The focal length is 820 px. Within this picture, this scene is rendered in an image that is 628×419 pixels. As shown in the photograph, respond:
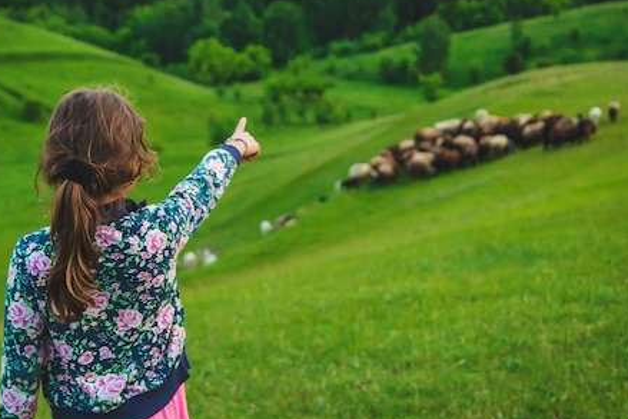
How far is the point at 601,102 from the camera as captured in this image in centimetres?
2913

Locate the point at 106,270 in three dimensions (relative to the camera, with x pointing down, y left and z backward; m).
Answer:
(0.26, 0.88, -3.44)

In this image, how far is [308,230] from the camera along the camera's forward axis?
23.5 meters

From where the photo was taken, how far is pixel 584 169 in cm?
2157

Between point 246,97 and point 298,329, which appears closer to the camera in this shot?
point 298,329

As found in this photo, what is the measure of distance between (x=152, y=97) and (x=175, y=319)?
69.0m

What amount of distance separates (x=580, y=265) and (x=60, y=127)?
891 centimetres

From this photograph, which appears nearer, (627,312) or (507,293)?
(627,312)

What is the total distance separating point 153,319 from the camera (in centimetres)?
372

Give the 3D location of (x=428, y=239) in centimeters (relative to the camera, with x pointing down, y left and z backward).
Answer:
(58, -223, -1608)

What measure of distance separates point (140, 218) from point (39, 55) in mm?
80055

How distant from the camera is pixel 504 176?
76.8ft

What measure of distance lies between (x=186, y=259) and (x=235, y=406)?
18.2m

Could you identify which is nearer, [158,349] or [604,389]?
[158,349]

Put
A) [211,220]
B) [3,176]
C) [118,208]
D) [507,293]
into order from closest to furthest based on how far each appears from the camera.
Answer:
[118,208]
[507,293]
[211,220]
[3,176]

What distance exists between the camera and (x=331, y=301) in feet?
36.4

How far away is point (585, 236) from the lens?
12694 millimetres

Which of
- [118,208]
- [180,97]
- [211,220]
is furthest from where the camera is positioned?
[180,97]

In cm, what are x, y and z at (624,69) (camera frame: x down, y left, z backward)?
(-580, -1281, -3433)

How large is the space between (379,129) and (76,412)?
33.9 metres

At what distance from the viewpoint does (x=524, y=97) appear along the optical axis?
31.4 metres

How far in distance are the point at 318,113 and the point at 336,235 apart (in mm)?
43572

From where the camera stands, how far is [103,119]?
3358 millimetres
